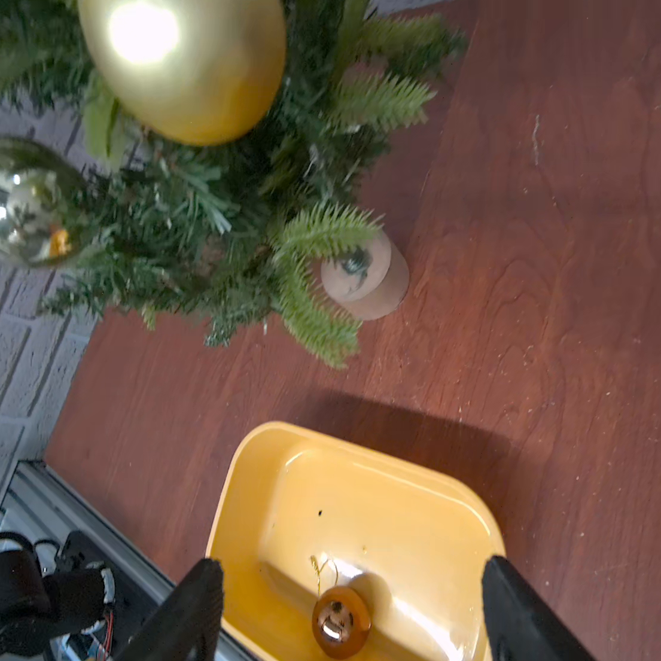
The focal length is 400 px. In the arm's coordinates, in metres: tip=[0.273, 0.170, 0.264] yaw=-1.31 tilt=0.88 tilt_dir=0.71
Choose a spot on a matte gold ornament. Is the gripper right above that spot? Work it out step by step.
Matte gold ornament: pixel (187, 58)
Going straight down, the gripper lands at: (497, 524)
Offset right in the picture ≈ -0.028 m
Offset up in the picture ≈ 0.120 m
Picture right, in the arm's axes = (cos(yaw), sin(yaw)) = (cos(-1.31), sin(-1.31)) = (0.258, -0.966)
Picture up, in the arm's axes = (-sin(yaw), cos(yaw)) = (0.966, 0.258)
Move = offset right · picture right + offset up · picture up = -0.028 · (0.258, -0.966) + 0.120 · (0.966, 0.258) = (0.109, 0.058) m
Target = tip + move = (0.273, 0.170) + (0.109, 0.058) = (0.382, 0.228) m
Distance to move = √(0.109² + 0.058²) = 0.123 m
Lined up (within 0.02 m)? 0.123 ≥ 0.02, so no
